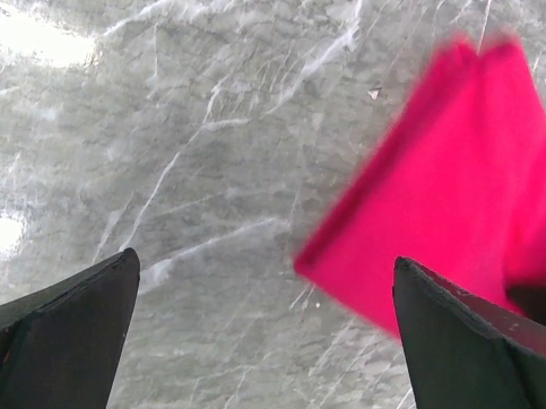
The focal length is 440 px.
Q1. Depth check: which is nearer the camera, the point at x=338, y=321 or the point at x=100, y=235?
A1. the point at x=100, y=235

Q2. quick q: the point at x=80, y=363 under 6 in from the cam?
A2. yes

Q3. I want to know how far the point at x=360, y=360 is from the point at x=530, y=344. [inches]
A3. 11.9 in

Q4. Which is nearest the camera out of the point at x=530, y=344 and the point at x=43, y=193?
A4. the point at x=530, y=344

